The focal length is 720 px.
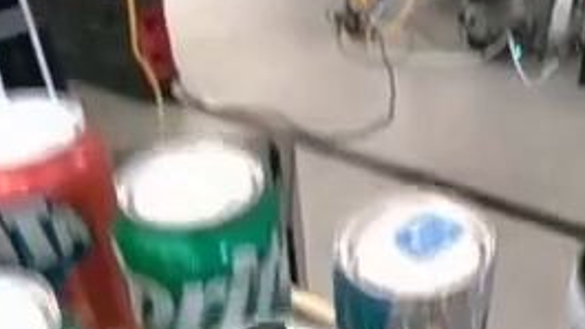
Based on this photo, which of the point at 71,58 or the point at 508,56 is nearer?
the point at 71,58

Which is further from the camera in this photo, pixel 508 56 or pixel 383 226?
pixel 508 56

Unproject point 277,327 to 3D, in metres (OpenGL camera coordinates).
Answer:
(-0.002, -0.023, -0.103)

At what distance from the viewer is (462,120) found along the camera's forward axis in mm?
2460

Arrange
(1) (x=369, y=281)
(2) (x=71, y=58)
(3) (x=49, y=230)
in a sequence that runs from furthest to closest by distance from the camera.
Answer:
(2) (x=71, y=58)
(3) (x=49, y=230)
(1) (x=369, y=281)

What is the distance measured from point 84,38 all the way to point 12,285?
248.9 centimetres

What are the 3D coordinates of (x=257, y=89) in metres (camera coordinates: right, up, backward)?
(-0.113, 0.273, -2.762)

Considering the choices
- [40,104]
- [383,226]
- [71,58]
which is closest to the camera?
[383,226]

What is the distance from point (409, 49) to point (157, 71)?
3.366 feet

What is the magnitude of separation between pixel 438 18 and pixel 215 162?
10.289 feet

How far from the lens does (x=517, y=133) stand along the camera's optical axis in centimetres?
235.6

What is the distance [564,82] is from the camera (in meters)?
2.66

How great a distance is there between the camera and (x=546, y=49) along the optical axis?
2.91m

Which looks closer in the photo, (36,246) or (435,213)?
(435,213)

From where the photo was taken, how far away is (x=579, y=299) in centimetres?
17.0

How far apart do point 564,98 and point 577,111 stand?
10.9 cm

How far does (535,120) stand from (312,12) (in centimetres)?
135.6

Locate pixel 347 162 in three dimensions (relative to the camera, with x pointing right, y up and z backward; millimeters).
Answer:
(181, 6, -2279)

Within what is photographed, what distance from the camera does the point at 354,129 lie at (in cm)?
246.0

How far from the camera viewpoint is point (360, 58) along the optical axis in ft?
9.73

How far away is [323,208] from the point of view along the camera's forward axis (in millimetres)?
2070

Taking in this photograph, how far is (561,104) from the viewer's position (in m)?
2.50

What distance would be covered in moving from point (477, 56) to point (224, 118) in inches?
43.14
